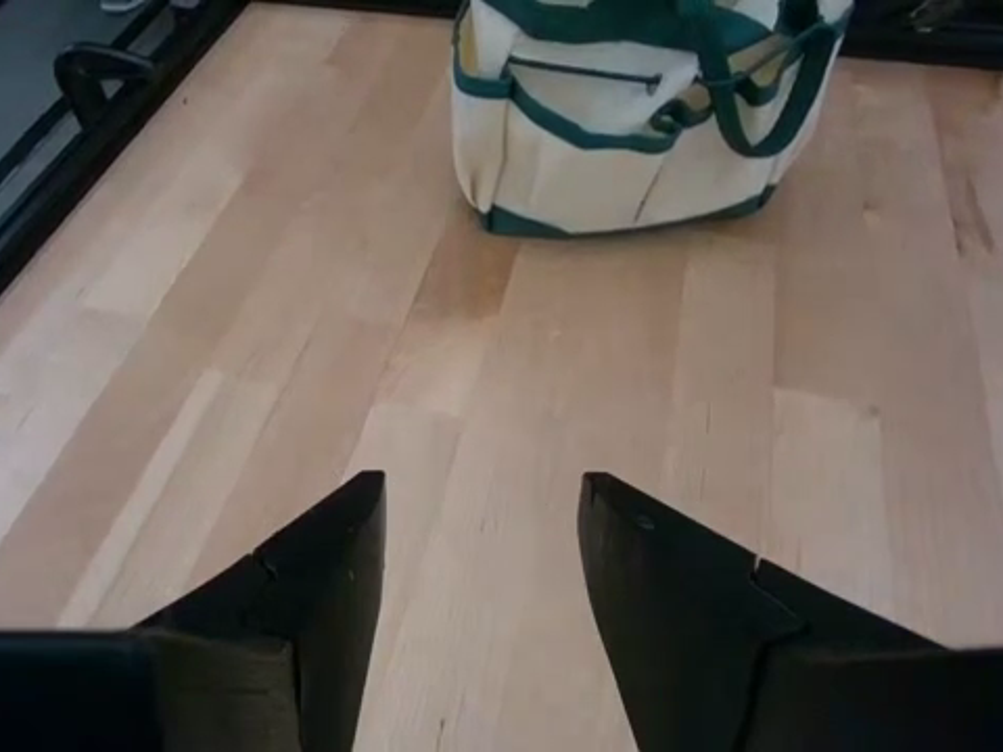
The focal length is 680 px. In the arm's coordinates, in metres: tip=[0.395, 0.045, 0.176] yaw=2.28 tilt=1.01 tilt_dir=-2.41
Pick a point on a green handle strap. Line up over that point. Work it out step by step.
Green handle strap: at (818, 40)
Spot straight below the gripper: (467, 730)
Offset right in the image: about 0.167 m
Offset up in the image: about 0.251 m
Image right, in the arm's axes = (cos(yaw), sin(yaw)) = (cos(2.28), sin(2.28)) = (-0.651, 0.759)
Image up, in the arm's axes = (-sin(yaw), cos(yaw)) = (-0.759, -0.651)
Move = offset right * image right + offset up * image up = 0.167 * (-0.651, 0.759) + 0.251 * (-0.759, -0.651) = (-0.299, -0.037) m
Target = tip + move = (0.395, 0.045) + (-0.299, -0.037) = (0.096, 0.008) m
Length of the move = sqrt((-0.299)^2 + (-0.037)^2) = 0.301 m
Lined up before moving (within 0.02 m)? 0.301 >= 0.02, so no
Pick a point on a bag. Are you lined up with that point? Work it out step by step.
Bag: at (636, 103)
Spot straight below the gripper: (467, 730)
Offset right in the image: about 0.087 m
Offset up in the image: about 0.238 m
Image right, in the arm's axes = (cos(yaw), sin(yaw)) = (cos(2.28), sin(2.28)) = (-0.651, 0.759)
Image up, in the arm's axes = (-sin(yaw), cos(yaw)) = (-0.759, -0.651)
Move = offset right * image right + offset up * image up = 0.087 * (-0.651, 0.759) + 0.238 * (-0.759, -0.651) = (-0.237, -0.089) m
Target = tip + move = (0.395, 0.045) + (-0.237, -0.089) = (0.158, -0.044) m
Length of the move = sqrt((-0.237)^2 + (-0.089)^2) = 0.253 m
Lined up (within 0.02 m)? 0.253 >= 0.02, so no
